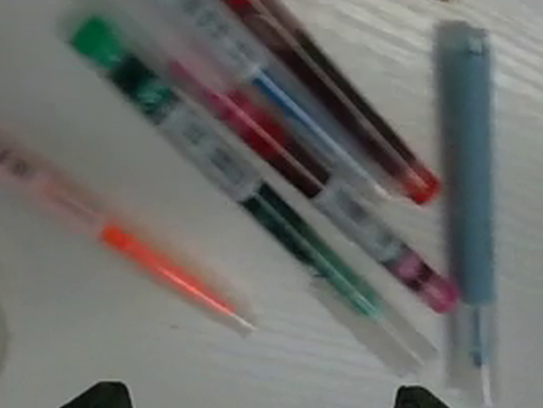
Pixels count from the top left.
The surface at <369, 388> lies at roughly 25.3 cm from the camera.
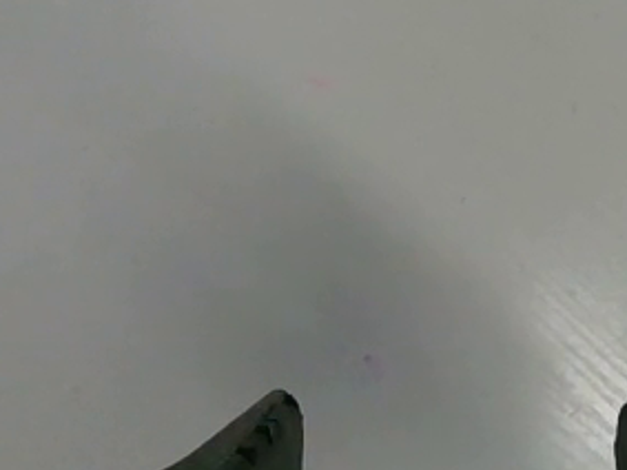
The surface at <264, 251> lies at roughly 33.9 cm from the camera.
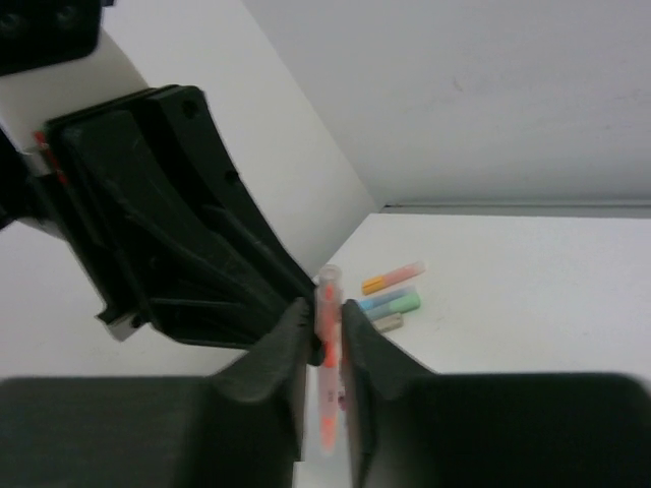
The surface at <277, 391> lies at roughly 6.8 cm from the camera.
